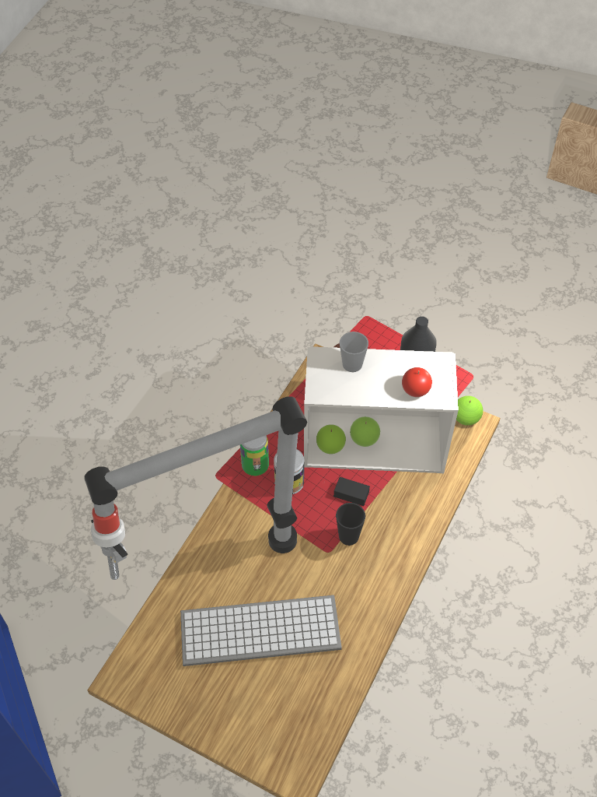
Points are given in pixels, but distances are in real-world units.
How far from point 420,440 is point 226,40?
3.052 meters

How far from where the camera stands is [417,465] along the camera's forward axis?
2511mm

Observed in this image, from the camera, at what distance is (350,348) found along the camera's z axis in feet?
7.710

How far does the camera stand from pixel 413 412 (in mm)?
2585

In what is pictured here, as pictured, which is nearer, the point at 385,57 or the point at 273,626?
the point at 273,626

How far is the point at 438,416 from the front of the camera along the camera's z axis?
259.6 cm

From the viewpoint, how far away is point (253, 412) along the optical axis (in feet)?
11.648

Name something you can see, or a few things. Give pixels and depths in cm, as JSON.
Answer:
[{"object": "jar", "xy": [255, 456], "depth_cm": 242.3}, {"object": "box", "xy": [351, 491], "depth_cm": 244.0}]

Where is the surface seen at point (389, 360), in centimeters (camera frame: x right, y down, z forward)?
(21.9, -9.1, 236.8)

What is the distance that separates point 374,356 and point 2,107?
9.695 feet

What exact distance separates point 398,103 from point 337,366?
2594 mm

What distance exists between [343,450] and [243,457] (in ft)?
0.883

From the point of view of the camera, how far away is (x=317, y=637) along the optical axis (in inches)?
87.91

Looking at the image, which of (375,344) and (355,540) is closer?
(355,540)

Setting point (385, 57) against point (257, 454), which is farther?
point (385, 57)

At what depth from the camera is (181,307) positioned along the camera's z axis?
3.843 metres

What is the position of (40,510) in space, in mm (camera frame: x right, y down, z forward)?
(-868, 377, 3312)

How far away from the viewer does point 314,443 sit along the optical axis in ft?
8.366
